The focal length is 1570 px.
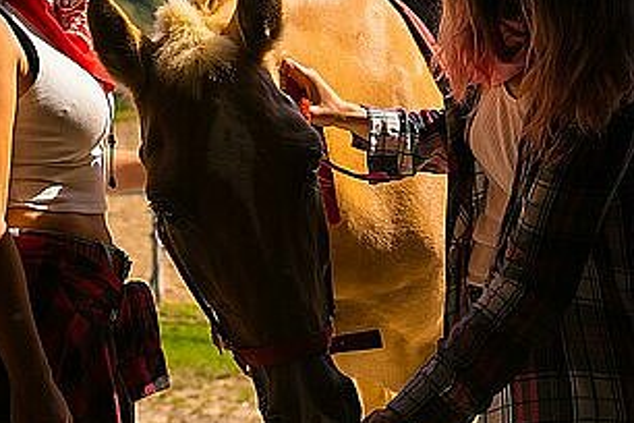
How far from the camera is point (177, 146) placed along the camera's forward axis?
1844 millimetres

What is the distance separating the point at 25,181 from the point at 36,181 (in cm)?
1

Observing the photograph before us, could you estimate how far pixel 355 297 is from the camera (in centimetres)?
264

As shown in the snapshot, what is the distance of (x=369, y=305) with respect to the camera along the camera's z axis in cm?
267

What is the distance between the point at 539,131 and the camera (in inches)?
67.7

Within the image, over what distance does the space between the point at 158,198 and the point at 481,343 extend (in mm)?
412

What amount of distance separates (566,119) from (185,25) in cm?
50

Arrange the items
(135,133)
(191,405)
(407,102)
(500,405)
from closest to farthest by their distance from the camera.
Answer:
(500,405), (407,102), (191,405), (135,133)

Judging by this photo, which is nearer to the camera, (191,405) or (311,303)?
(311,303)

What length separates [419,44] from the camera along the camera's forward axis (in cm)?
264

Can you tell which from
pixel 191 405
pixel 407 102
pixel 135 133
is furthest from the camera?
pixel 135 133

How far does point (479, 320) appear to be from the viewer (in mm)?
1732

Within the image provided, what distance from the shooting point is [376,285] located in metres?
2.63

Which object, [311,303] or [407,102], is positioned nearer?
[311,303]

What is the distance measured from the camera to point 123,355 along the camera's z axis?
2.03m

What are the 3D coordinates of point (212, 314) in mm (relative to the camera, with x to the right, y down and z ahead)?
(-124, 122, 1880)

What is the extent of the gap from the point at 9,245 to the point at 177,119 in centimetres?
24

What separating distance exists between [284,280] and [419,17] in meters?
0.98

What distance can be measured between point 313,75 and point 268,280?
0.42 metres

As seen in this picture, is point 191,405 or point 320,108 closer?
point 320,108

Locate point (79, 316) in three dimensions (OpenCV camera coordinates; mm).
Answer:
(-292, 129, 1950)

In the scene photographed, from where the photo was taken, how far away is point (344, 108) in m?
2.11

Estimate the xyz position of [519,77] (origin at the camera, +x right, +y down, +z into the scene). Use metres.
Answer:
(0.24, -0.16, 1.82)
